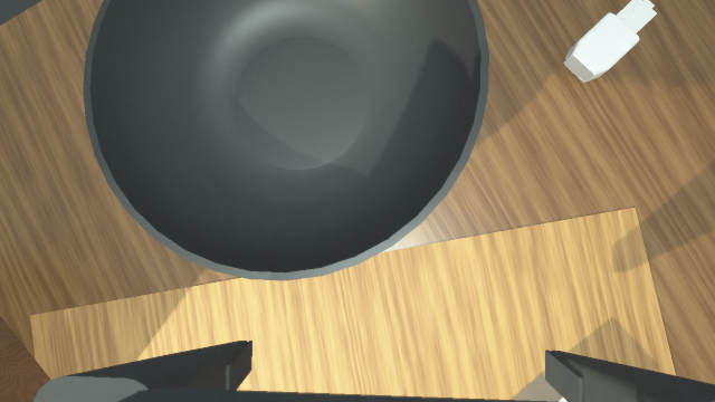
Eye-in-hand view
Depth to the spot at pixel (36, 45), please. Answer in cm. Just the number.
21.1

Depth to the plug at (608, 40), please. Answer in cm. Just the number.
17.2

Depth to the bowl at (284, 123), please. Answer in cm. Just the number.
19.1

Depth to the spot at pixel (275, 68), please. Answer in cm. Just the number.
19.3

Depth to the spot at pixel (73, 144), please. Answer in cm. Just the number.
20.5

Depth to the spot at pixel (26, 240), please. Answer in cm. Just the number.
20.4

